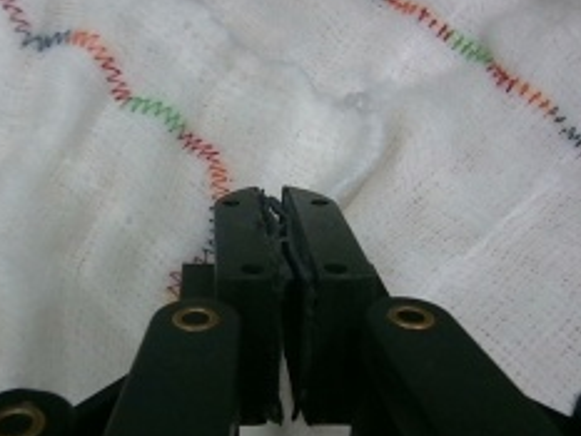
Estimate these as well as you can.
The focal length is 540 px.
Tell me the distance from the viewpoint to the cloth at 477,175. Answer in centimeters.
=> It's roughly 13.6 centimeters from the lens.
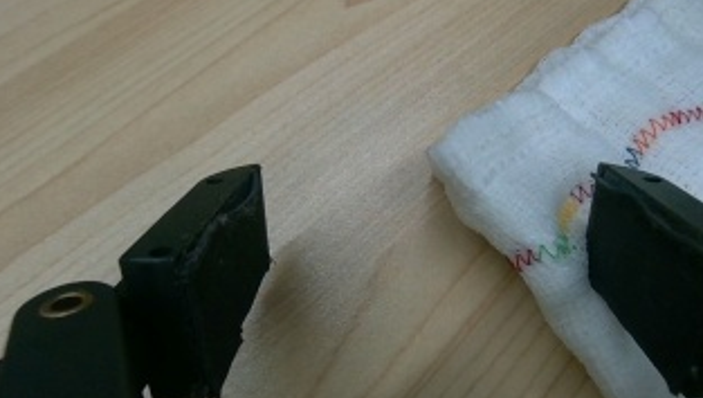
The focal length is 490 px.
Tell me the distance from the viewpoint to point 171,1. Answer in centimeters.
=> It's roughly 14.4 centimeters from the lens.
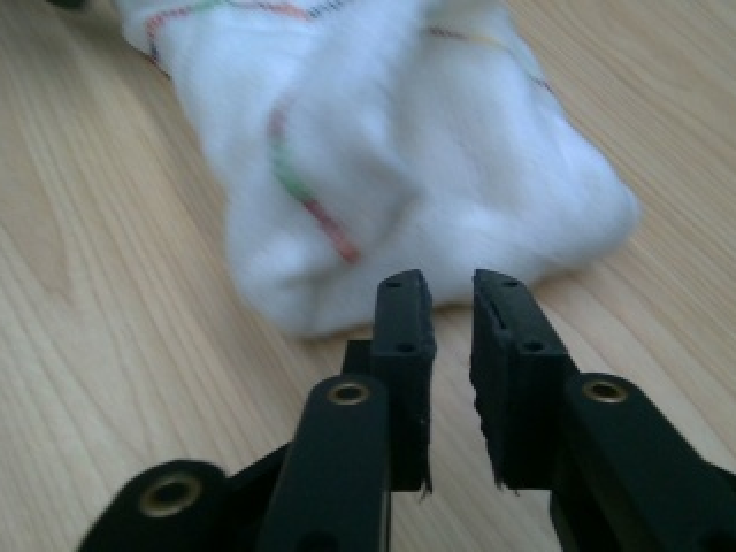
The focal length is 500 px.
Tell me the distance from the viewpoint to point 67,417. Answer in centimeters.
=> It's roughly 12.7 centimeters from the lens.
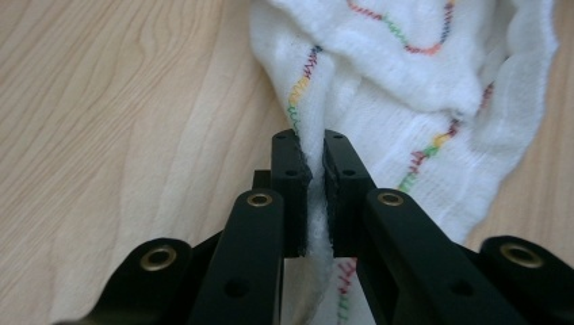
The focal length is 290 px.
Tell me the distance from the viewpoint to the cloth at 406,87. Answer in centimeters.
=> It's roughly 11.8 centimeters from the lens.
